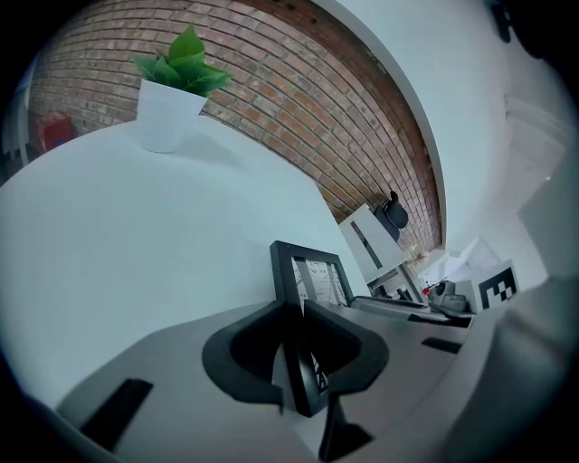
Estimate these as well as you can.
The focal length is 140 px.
The real-world distance between point (240, 211) and point (298, 212) is approximately 14.9cm.
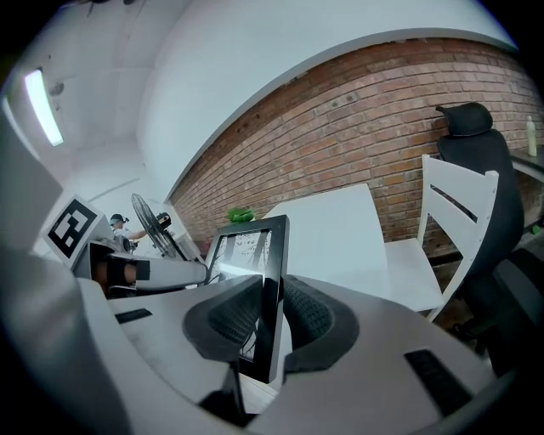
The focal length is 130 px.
The real-world distance between point (247, 146) and point (235, 168) is approximately 23.7cm.
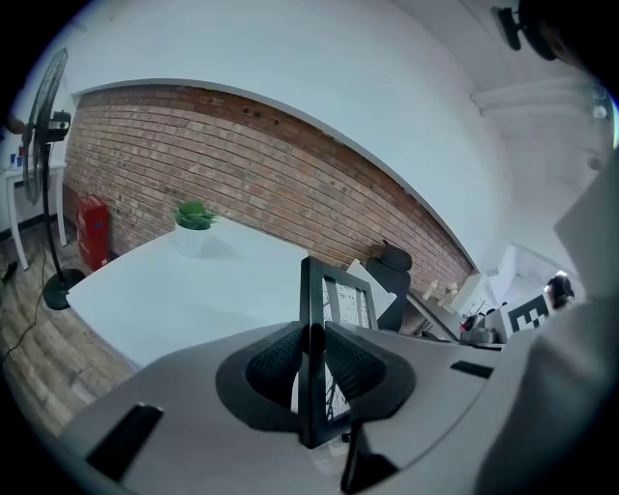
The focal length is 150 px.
The real-world distance between point (228, 134) and point (239, 250) is approximately 68.2cm.
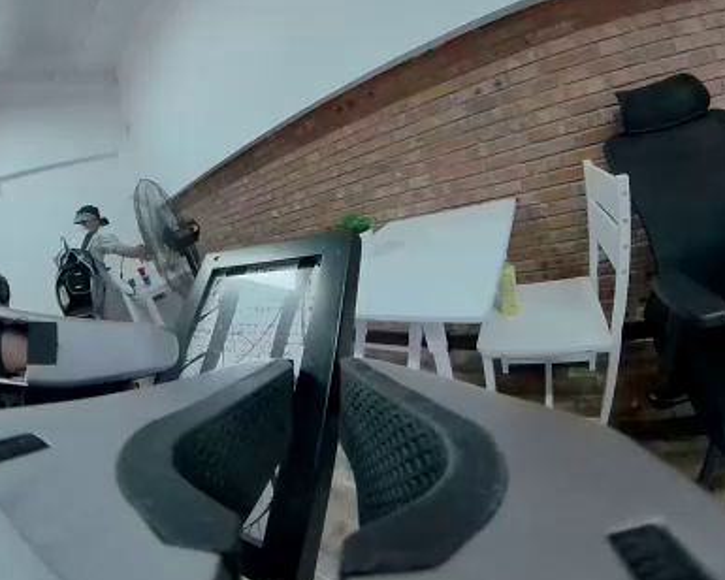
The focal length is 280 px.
The real-world distance between point (300, 225) and point (125, 398) is approximately 176.6cm.
